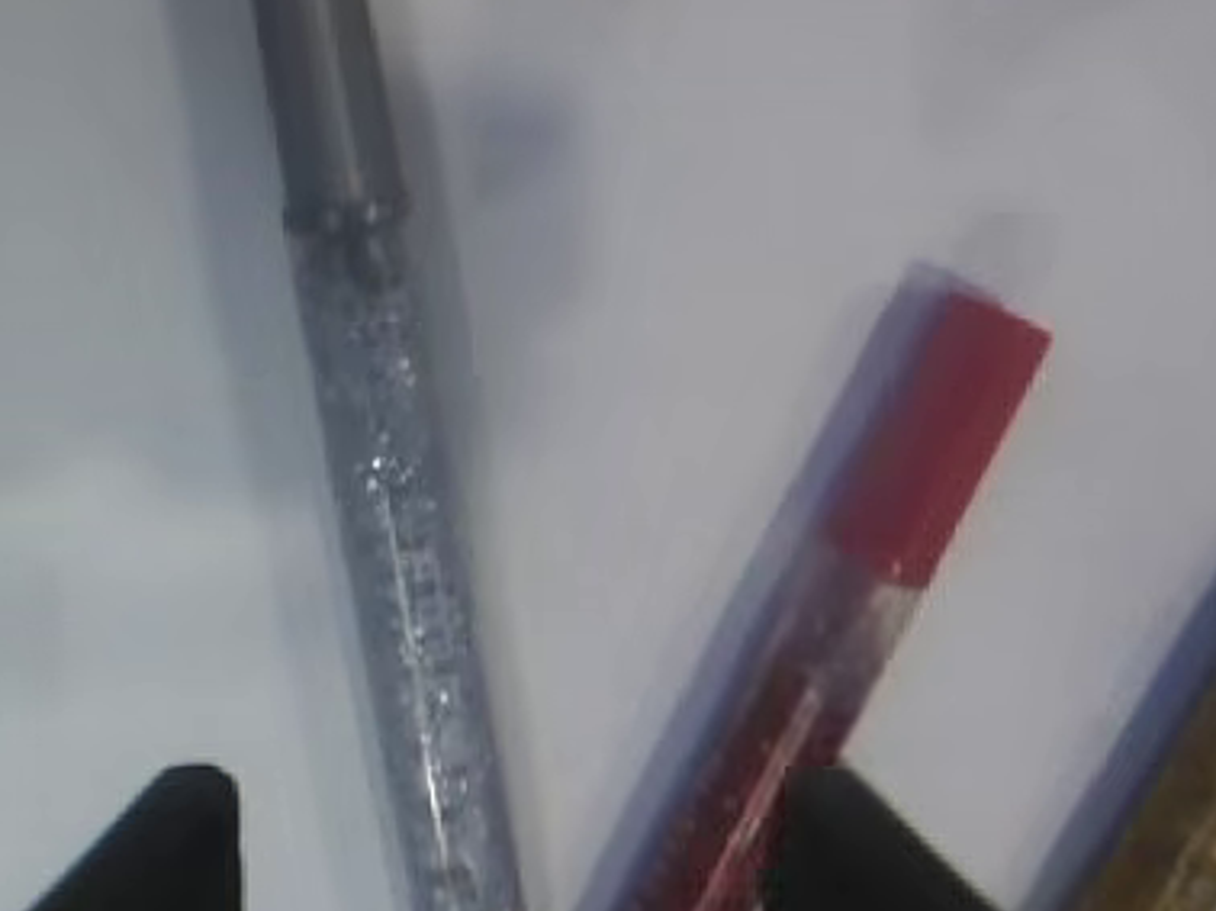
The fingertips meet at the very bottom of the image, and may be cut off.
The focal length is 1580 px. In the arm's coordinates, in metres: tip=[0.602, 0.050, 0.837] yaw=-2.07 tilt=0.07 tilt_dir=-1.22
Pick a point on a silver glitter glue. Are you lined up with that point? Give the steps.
Silver glitter glue: pixel (384, 461)
Spot straight below the gripper: (476, 554)
Gap right in the image ≈ -0.010 m
Gap up in the image ≈ 0.012 m
Image right, in the arm's axes = (cos(yaw), sin(yaw)) = (cos(-2.07), sin(-2.07)) = (-0.479, -0.878)
Image up, in the arm's axes = (-sin(yaw), cos(yaw)) = (0.878, -0.479)
Move = gap right × image right + gap up × image up = -0.010 × (-0.479, -0.878) + 0.012 × (0.878, -0.479) = (0.015, 0.003) m
Target = tip + move = (0.602, 0.050) + (0.015, 0.003) = (0.617, 0.053) m
Distance to move = √(0.015² + 0.003²) = 0.015 m
Lined up (within 0.02 m)? 0.015 < 0.02, so yes
